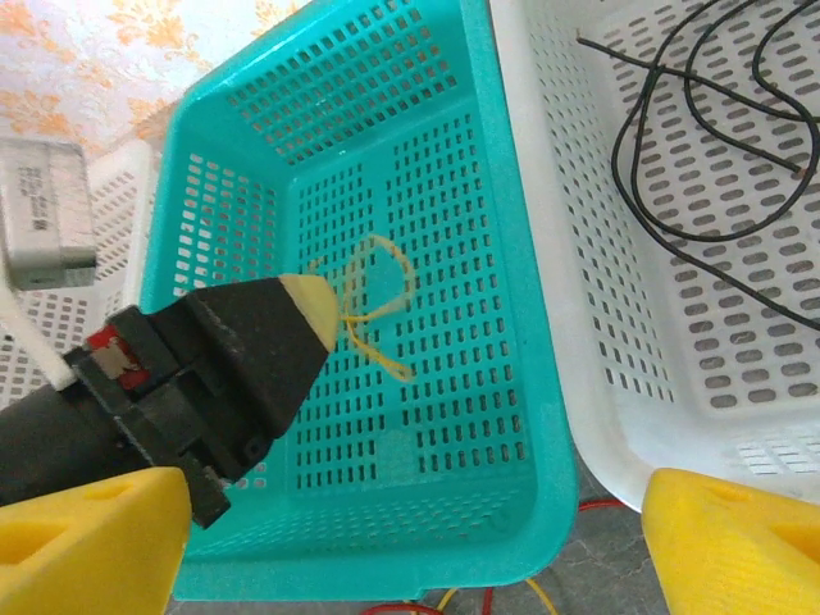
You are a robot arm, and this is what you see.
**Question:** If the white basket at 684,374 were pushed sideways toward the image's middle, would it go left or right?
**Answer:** Left.

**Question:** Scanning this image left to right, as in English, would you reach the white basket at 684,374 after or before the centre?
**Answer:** After.

